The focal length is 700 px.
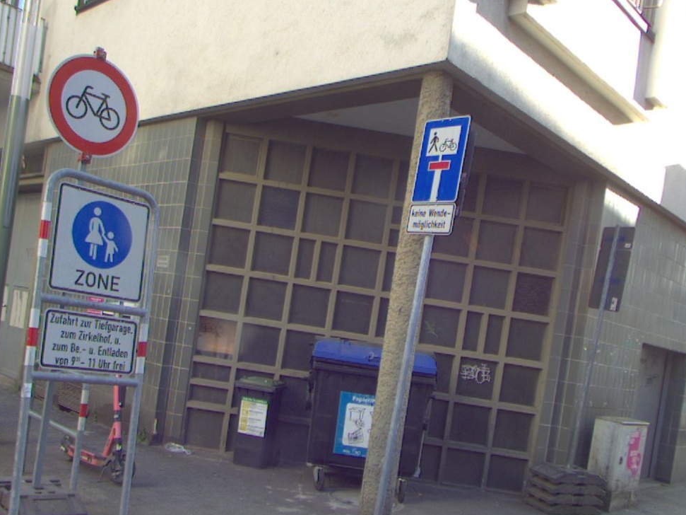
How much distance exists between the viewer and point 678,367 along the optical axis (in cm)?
1068

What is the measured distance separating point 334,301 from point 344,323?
26cm

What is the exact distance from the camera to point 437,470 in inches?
307

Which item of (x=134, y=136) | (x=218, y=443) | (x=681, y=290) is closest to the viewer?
(x=134, y=136)

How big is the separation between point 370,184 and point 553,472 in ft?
11.9

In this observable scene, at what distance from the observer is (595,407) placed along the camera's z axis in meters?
8.22

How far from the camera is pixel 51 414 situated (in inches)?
342

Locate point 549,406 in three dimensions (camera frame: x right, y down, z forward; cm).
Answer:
(233, 162, 784)

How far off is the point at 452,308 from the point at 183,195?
3280 mm

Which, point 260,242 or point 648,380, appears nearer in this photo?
point 260,242

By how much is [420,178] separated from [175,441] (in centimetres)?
414

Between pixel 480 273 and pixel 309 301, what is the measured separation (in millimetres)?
1969

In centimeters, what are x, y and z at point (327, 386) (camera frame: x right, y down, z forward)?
(-15, 120, 667)

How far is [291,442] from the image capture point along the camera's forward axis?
7729 mm

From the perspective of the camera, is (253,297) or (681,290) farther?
(681,290)

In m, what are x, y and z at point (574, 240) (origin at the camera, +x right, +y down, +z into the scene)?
(2.60, -0.17, 8.03)

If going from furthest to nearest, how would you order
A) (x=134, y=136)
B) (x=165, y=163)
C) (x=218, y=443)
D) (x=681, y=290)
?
(x=681, y=290), (x=165, y=163), (x=218, y=443), (x=134, y=136)

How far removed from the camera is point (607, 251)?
7726mm

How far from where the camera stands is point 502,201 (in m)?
8.08

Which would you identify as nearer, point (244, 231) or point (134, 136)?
point (134, 136)

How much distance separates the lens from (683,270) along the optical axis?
1003cm

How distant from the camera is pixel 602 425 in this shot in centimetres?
795

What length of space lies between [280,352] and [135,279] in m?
3.80
